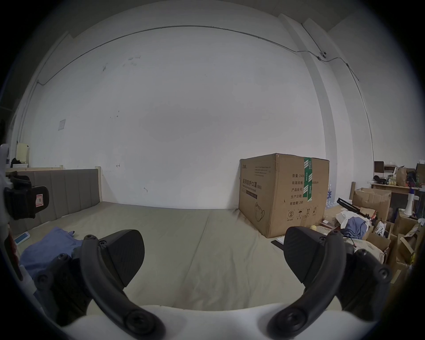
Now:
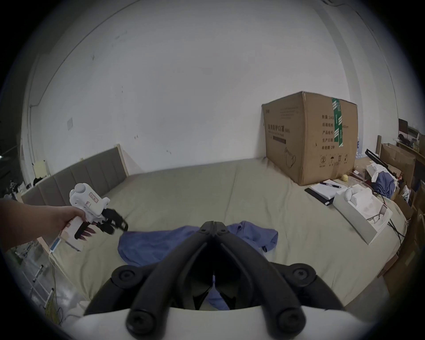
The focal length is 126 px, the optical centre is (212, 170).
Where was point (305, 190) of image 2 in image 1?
[272, 242]
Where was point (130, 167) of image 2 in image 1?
[105, 193]
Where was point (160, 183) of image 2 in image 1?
[131, 219]
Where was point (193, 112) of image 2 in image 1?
[176, 156]
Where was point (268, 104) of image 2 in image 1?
[245, 160]
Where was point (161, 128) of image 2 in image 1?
[143, 165]
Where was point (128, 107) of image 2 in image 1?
[118, 134]
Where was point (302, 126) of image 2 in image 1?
[272, 185]
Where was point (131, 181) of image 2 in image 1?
[103, 207]
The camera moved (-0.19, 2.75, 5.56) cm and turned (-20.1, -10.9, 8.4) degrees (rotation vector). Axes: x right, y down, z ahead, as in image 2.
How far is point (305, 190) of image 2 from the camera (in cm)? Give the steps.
Match in image 1: (272, 242)
Lens distortion: too large to triangulate
Estimated depth ≈ 52.8 cm
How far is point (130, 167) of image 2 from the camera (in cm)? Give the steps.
Match in image 1: (105, 193)
Lens distortion: too large to triangulate
Estimated depth ≈ 122.2 cm
